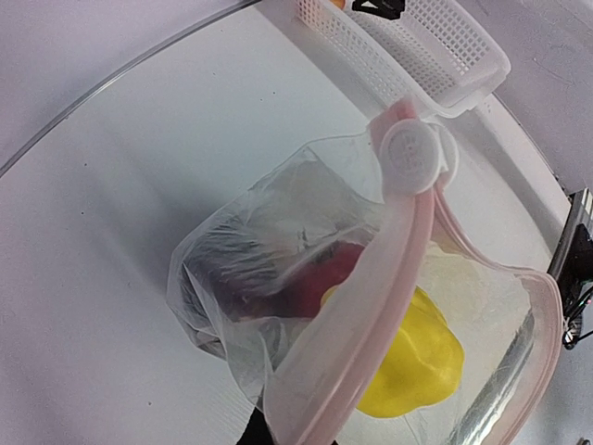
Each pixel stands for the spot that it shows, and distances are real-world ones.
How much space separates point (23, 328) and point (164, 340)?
19.7 centimetres

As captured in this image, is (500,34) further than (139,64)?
Yes

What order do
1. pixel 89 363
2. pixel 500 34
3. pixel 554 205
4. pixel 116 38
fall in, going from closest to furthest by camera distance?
pixel 89 363, pixel 116 38, pixel 500 34, pixel 554 205

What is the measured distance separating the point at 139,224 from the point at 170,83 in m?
0.20

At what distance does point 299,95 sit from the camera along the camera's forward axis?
421mm

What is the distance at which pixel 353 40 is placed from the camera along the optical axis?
14.46 inches

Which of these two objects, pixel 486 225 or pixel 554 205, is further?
pixel 554 205

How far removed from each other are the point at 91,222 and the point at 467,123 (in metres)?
0.59

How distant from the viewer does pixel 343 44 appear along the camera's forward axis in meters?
0.40

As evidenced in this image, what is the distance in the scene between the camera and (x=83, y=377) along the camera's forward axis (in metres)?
0.28

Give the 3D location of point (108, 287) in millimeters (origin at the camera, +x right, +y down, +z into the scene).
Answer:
(-206, 81, 318)

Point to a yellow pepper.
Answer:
[417,357]

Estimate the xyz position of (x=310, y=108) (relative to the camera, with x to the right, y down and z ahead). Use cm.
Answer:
(3.2, -14.9, 41.8)

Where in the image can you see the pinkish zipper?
(389, 278)

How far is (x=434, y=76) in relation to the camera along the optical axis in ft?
1.56

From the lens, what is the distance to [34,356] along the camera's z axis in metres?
0.28

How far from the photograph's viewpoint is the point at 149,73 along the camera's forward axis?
1.296 feet

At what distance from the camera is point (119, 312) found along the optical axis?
1.029 feet

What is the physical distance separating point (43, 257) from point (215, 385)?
0.863ft
